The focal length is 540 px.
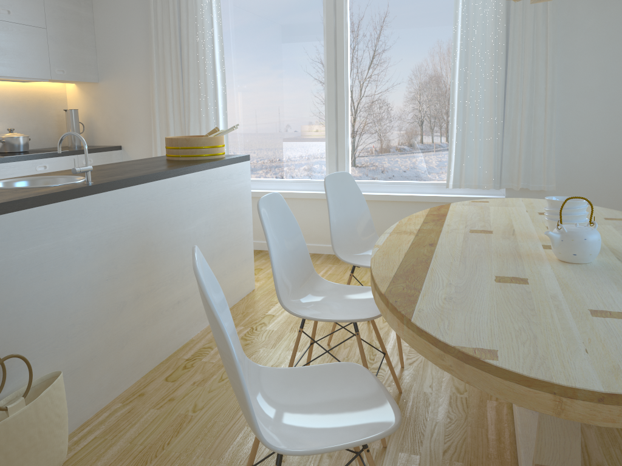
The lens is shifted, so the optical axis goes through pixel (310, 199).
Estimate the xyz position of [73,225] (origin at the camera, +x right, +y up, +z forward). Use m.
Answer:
(-0.92, -0.10, 2.09)

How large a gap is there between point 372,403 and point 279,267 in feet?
2.65

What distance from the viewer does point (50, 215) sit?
6.49 feet

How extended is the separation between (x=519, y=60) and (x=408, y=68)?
84 cm

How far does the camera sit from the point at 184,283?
2.90m

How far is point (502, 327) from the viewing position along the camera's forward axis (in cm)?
123

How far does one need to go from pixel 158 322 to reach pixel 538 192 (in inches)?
116

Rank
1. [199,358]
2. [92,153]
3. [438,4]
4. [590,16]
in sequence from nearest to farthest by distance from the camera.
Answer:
[199,358] → [590,16] → [438,4] → [92,153]

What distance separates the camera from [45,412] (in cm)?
179

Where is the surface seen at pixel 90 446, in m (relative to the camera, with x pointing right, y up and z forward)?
(-0.83, -0.93, 2.02)

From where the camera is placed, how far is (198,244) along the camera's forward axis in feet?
9.91

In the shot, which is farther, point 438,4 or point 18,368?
point 438,4

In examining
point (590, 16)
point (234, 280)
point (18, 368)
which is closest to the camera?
point (18, 368)

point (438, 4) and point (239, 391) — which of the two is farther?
point (438, 4)

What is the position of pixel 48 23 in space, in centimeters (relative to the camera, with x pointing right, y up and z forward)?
(-221, 147, 452)

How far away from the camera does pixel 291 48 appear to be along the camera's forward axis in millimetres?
4604

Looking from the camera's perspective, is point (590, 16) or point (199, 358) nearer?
point (199, 358)

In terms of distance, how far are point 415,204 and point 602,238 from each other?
238 cm

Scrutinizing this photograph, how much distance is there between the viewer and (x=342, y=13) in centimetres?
439

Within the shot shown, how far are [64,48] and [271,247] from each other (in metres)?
3.65

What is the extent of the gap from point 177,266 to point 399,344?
1.21 m

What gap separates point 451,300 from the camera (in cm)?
141

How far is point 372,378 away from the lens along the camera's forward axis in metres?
1.52
